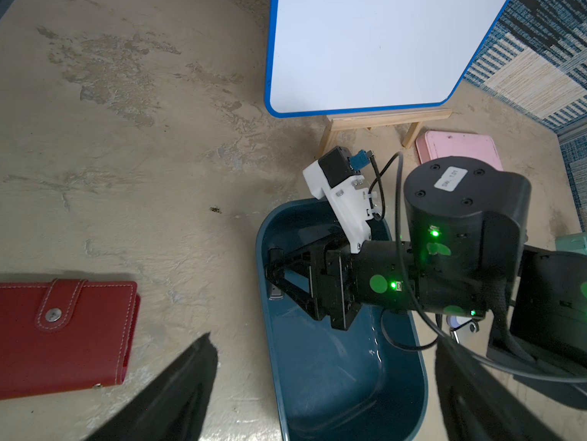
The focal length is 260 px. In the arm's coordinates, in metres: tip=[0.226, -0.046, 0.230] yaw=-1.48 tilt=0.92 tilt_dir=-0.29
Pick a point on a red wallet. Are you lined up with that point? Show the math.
Red wallet: at (51, 334)
Spot straight below the gripper: (243, 324)
Gap right in the picture: about -0.148 m
Gap up in the picture: about -0.003 m
Picture right, in the arm's axes = (cos(yaw), sin(yaw)) = (cos(-1.48), sin(-1.48)) = (0.091, -0.996)
Picture up, in the arm's axes = (-sin(yaw), cos(yaw)) = (0.996, 0.091)
Move = gap right * picture right + gap up * picture up = -0.148 * (0.091, -0.996) + (-0.003) * (0.996, 0.091) = (-0.016, 0.147) m
Target = tip + move = (0.226, -0.046) + (-0.016, 0.147) = (0.210, 0.101) m
Distance to move = sqrt((-0.016)^2 + 0.147^2) = 0.148 m
Lined up (within 0.02 m)? 0.148 >= 0.02, so no
